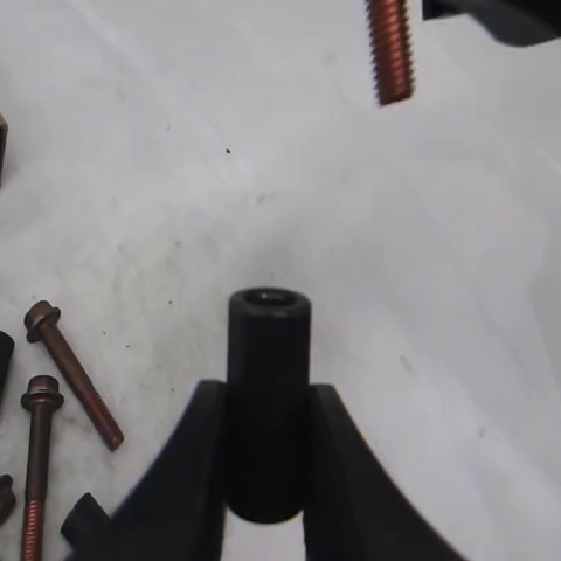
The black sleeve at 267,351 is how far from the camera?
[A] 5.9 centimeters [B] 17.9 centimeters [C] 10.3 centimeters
C
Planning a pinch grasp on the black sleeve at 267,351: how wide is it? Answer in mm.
15 millimeters.
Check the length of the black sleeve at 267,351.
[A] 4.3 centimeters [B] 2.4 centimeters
A
